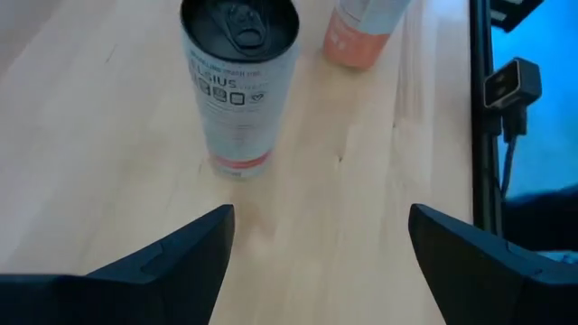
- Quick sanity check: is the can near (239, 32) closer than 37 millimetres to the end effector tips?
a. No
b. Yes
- a
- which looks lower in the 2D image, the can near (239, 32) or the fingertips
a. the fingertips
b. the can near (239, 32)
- a
